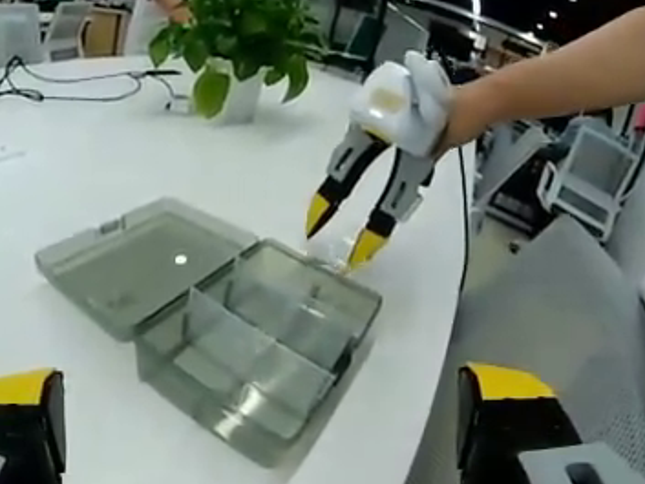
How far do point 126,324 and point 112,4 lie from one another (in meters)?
5.084

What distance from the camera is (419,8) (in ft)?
15.571

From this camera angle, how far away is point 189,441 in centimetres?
20.5

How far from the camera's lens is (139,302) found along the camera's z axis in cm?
25.0

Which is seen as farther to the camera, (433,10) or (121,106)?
(433,10)

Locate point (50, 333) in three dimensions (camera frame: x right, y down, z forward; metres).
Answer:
(-0.193, 0.073, 0.224)

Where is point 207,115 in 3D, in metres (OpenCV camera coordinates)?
(-0.213, -0.237, 0.674)

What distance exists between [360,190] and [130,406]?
0.490 metres

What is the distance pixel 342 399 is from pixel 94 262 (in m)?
0.220

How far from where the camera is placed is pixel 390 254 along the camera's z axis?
1.566ft

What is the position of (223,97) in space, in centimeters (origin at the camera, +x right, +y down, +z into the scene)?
(-17.8, -26.7, 66.1)

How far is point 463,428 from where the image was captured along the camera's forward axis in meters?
0.096

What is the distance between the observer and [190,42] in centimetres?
61.0

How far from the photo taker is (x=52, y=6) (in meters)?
2.371

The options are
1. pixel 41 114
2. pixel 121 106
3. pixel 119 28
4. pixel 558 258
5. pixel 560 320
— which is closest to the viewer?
pixel 560 320

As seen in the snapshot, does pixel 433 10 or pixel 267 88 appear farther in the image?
pixel 433 10

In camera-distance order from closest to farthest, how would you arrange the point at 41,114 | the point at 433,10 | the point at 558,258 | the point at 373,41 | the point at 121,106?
the point at 558,258 → the point at 41,114 → the point at 121,106 → the point at 373,41 → the point at 433,10

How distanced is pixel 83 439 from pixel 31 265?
6.86 inches

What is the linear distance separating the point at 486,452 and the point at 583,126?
7.908 feet

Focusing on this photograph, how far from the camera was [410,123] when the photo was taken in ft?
0.913

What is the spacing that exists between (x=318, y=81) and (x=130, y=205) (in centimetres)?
136.1

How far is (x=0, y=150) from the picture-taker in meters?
0.389

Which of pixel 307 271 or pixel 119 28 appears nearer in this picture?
pixel 307 271
